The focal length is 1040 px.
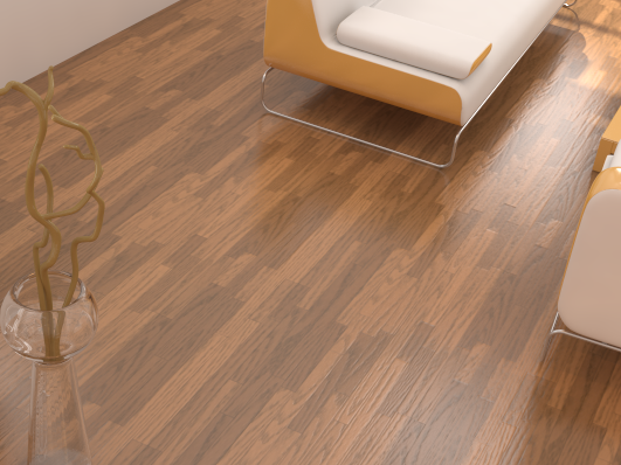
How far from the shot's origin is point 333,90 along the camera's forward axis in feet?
14.2

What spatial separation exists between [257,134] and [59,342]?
190 cm

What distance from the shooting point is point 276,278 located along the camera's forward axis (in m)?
3.24

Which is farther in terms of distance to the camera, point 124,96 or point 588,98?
point 588,98

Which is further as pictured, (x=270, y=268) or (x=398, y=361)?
(x=270, y=268)

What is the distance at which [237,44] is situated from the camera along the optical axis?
4.61m

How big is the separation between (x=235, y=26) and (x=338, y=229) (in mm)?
1639

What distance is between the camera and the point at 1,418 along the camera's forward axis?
8.72 ft

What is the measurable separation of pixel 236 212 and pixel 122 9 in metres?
1.48

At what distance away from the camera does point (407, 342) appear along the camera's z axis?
3.03 m

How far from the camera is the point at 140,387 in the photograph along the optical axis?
2789 millimetres

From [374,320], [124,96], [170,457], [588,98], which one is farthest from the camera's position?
[588,98]

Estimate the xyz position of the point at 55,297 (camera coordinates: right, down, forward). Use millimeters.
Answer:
(-567, 145, 2363)

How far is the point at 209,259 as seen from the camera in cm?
328

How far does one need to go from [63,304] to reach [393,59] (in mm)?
1925

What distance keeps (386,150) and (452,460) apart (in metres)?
1.58

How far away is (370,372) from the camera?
115 inches

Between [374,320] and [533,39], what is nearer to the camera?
[374,320]

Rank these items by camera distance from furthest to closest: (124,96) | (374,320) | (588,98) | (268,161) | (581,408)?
1. (588,98)
2. (124,96)
3. (268,161)
4. (374,320)
5. (581,408)

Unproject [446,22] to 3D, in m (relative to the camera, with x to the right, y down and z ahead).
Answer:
(0.54, -0.84, 4.12)

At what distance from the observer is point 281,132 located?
13.1ft

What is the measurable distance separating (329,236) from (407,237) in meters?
0.27

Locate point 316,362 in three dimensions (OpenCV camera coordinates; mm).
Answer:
(17, 368, 2928)
